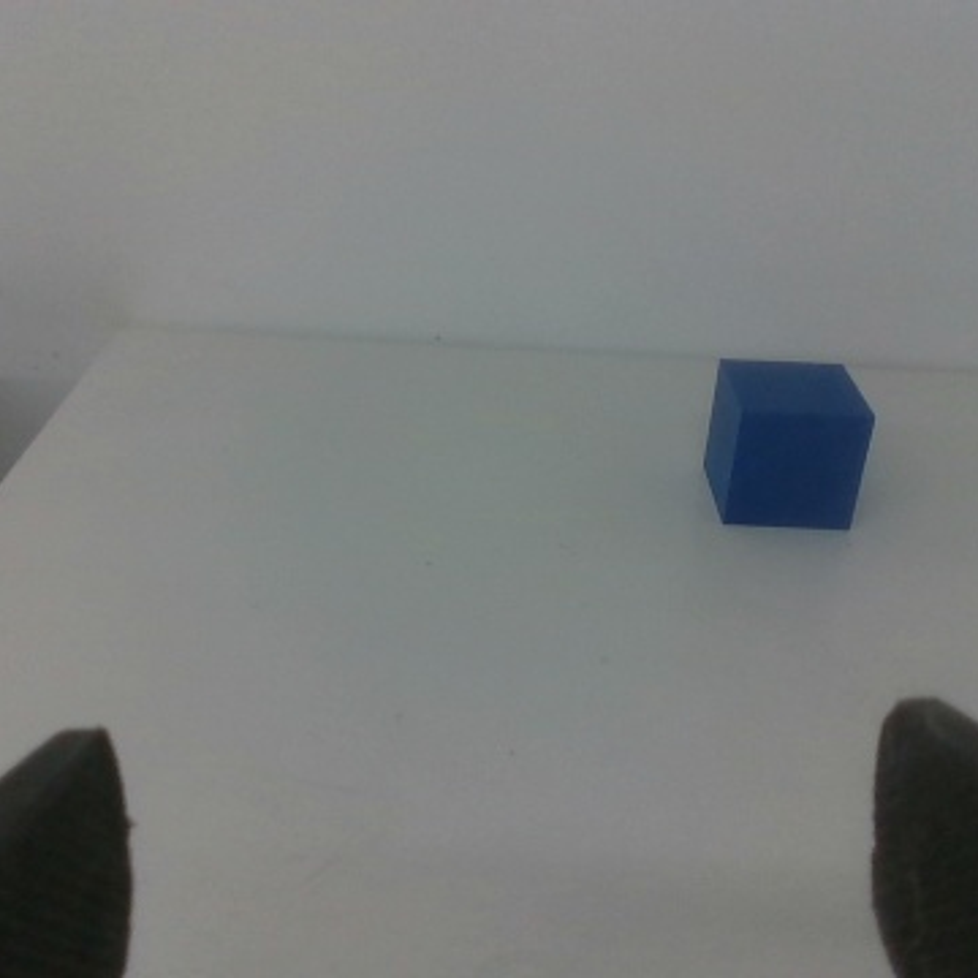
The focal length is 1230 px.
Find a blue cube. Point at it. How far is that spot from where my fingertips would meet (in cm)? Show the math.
Where the fingertips would meet: pixel (524, 791), depth: about 11.9 cm
Blue cube: pixel (789, 425), depth: about 46.3 cm
Ahead = object depth - fingertip depth = 46.3 - 11.9 = 34.4 cm
Right of the fingertips: about 11.0 cm
Down from the fingertips: about -5.5 cm
Straight-line distance = sqrt(ahead^2 + right^2 + down^2) = sqrt(34.4^2 + 11.0^2 + (-5.5)^2) = 36.5 cm
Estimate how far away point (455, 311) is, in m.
0.638
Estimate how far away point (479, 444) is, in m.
0.549
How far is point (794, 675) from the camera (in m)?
0.408
